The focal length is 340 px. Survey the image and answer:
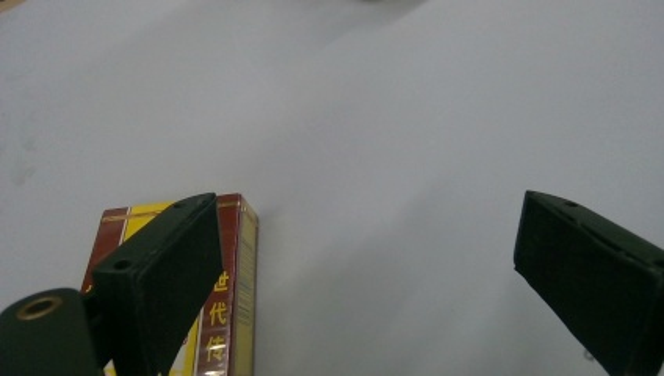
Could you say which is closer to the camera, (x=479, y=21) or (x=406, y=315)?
(x=406, y=315)

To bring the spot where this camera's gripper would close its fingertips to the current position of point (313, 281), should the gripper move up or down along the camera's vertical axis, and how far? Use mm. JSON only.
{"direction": "down", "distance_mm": 31}

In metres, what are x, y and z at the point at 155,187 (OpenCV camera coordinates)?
(-0.090, 0.000, 0.172)

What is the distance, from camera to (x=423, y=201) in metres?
0.15

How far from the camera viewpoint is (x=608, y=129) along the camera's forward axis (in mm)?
159

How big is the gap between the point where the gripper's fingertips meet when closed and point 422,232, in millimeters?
44

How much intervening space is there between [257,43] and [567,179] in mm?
189

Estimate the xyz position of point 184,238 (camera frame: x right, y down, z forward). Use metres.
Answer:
(-0.032, 0.011, 0.073)

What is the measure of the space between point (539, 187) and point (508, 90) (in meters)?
0.06

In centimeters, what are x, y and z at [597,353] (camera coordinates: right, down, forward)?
(5.4, 3.3, 6.8)

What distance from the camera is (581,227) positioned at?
0.07 meters

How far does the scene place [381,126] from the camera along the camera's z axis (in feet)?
0.57

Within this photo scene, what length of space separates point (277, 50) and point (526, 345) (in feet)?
0.65

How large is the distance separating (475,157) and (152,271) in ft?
0.47

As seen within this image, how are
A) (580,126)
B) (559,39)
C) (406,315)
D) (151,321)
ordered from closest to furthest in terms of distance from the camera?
(151,321) → (406,315) → (580,126) → (559,39)

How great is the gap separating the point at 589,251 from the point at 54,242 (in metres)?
0.21

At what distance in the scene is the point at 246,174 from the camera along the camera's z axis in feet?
0.56

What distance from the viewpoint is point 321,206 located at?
156 millimetres

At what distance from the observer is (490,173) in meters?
0.15

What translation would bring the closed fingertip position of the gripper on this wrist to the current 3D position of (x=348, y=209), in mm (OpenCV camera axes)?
(-2, 2, 40)

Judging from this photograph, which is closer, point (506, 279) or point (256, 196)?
point (506, 279)

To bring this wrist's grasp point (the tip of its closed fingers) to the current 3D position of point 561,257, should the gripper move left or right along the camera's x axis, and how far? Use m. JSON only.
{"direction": "right", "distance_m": 0.042}

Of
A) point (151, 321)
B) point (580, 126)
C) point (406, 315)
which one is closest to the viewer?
point (151, 321)

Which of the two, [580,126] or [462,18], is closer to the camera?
[580,126]

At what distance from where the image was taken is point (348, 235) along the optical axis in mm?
147

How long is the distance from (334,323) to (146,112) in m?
0.16

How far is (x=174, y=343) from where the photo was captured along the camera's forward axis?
0.229 ft
